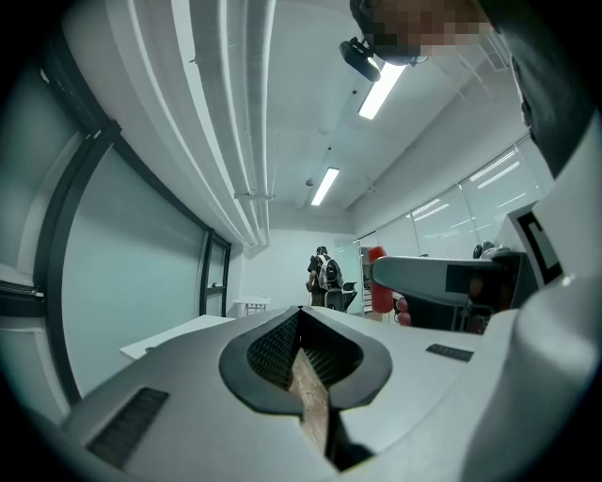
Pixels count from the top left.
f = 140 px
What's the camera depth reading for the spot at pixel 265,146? about 0.90 m
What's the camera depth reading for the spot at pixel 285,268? about 3.77 m
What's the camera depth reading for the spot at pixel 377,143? about 2.13 m
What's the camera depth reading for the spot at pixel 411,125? about 1.62 m
